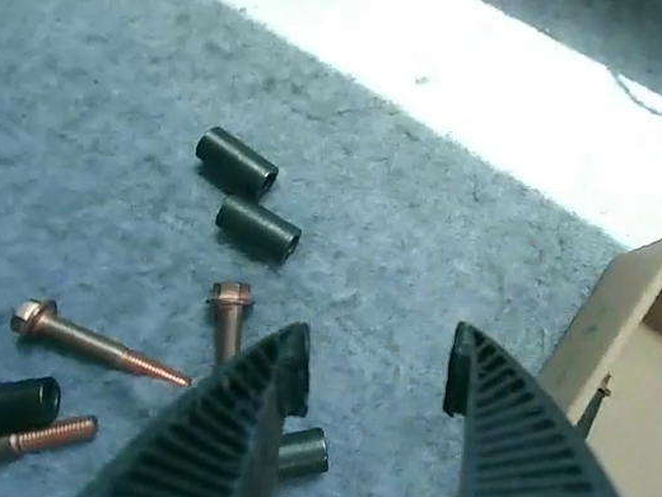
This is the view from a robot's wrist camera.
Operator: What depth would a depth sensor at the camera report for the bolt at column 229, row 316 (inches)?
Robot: Approx. 9.6 inches.
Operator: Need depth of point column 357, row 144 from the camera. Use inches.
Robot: Approx. 10.8 inches.
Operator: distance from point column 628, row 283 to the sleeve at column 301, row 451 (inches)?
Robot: Approx. 5.8 inches.
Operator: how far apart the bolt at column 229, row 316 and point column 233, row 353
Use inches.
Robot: Approx. 0.6 inches.
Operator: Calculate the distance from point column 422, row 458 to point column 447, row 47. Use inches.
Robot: Approx. 7.8 inches.
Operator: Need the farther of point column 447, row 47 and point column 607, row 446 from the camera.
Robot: Point column 447, row 47.
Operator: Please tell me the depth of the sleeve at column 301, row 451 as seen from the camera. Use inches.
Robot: Approx. 9.1 inches.
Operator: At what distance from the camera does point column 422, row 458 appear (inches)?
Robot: Approx. 9.6 inches.
